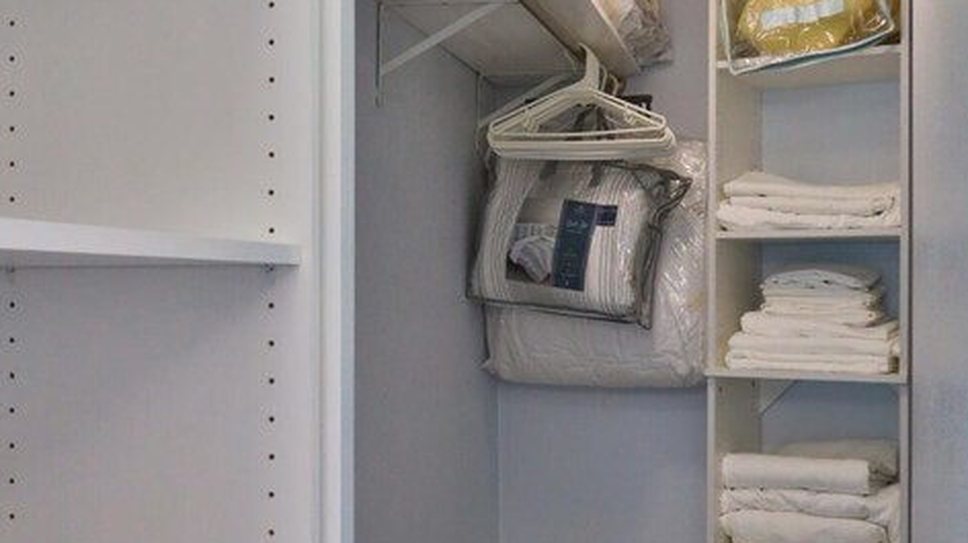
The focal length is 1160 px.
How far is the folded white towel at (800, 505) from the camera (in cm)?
266.4
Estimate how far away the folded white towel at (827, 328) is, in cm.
266.5
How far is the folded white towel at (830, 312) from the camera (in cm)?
268.4
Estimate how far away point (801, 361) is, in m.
2.662
